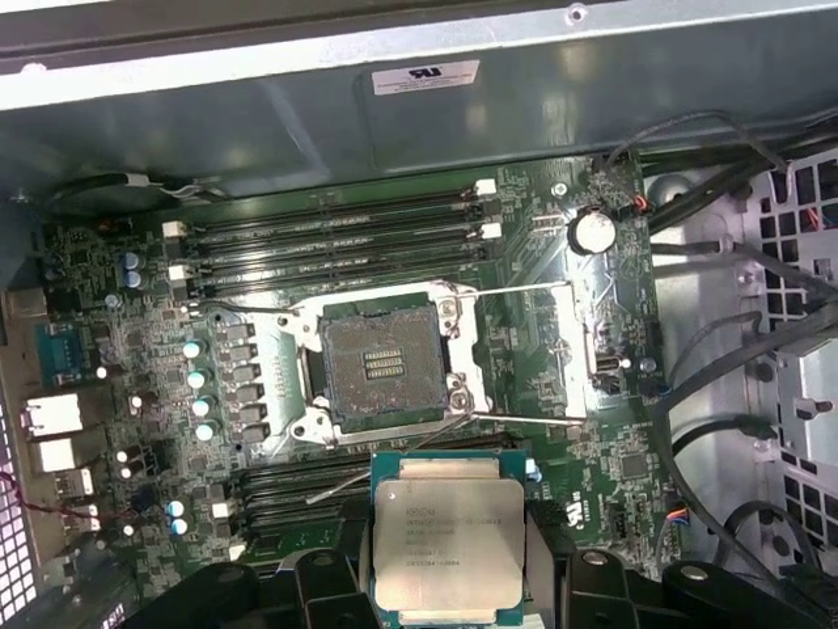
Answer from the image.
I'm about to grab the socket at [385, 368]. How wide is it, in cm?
8.6 centimetres
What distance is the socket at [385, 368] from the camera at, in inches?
10.3 inches
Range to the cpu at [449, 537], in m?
0.143 metres
